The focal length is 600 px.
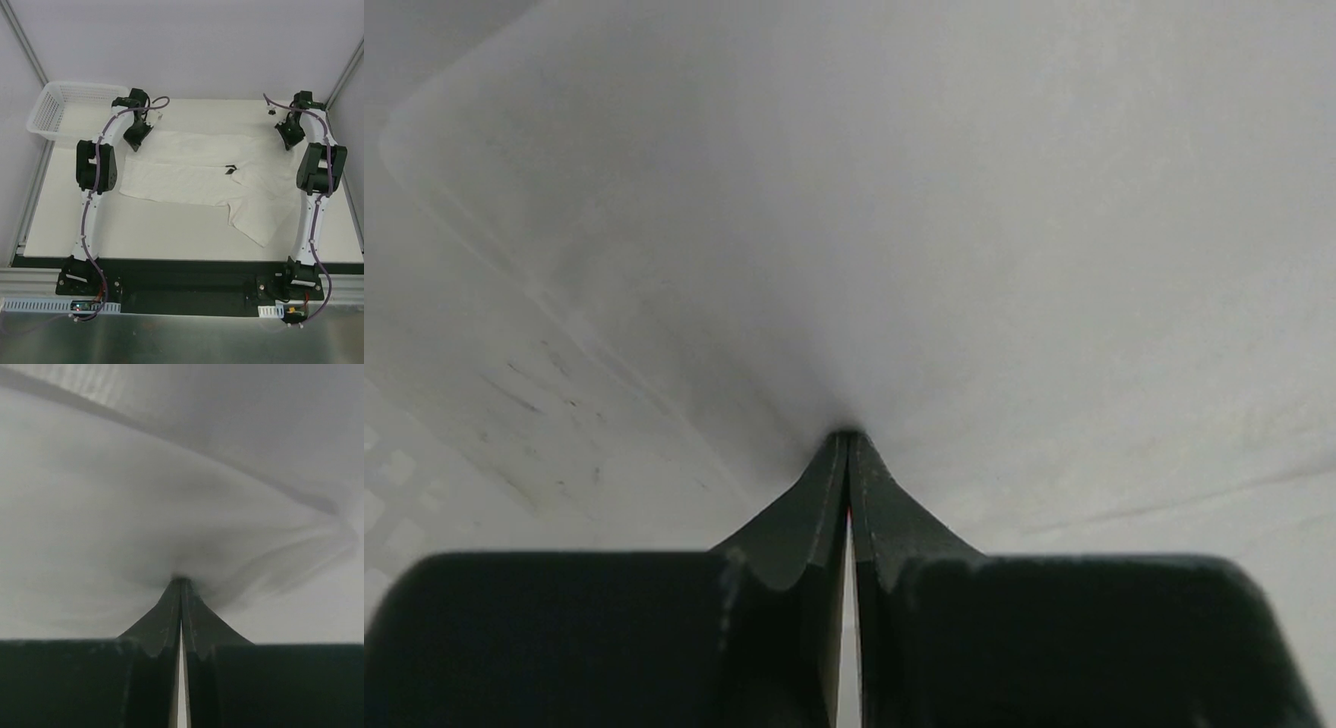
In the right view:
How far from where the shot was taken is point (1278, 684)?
0.030 meters

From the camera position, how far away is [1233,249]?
0.345 feet

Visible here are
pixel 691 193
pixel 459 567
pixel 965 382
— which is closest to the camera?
pixel 459 567

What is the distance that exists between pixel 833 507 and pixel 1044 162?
6.7cm

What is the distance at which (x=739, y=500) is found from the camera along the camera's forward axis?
0.166 metres

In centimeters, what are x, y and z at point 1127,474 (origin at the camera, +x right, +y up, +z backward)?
(6.6, -2.4, -14.3)

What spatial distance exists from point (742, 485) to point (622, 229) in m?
0.075

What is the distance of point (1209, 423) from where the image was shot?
130 millimetres

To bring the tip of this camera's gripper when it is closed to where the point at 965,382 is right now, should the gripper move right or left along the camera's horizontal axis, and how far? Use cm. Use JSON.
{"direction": "right", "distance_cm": 2.6}

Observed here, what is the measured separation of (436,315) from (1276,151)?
0.170 m

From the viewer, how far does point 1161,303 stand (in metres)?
0.113

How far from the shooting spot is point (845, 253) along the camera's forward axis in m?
0.114

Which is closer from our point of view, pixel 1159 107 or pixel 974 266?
pixel 1159 107

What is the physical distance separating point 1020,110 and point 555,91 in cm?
7.8

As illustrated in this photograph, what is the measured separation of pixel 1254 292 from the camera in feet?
0.361

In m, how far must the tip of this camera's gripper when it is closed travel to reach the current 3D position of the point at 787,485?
0.023

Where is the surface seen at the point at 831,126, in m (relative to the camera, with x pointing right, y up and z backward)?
(-0.004, 0.042, -0.100)

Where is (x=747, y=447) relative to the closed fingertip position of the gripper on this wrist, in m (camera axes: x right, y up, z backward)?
(-0.025, -0.001, -0.002)

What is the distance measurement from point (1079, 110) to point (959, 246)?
0.098 feet

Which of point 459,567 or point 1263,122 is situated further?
point 1263,122

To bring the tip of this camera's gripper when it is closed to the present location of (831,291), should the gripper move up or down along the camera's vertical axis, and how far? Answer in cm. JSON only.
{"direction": "up", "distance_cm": 3.4}

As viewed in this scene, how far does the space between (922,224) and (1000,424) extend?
0.174ft

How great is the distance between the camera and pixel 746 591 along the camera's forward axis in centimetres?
3.6

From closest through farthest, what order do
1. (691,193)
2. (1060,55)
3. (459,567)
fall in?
(459,567), (1060,55), (691,193)

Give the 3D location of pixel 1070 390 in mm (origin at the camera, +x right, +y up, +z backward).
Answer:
(47, -4, -129)

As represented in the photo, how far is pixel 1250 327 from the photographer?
0.114m

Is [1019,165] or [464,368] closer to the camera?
[1019,165]
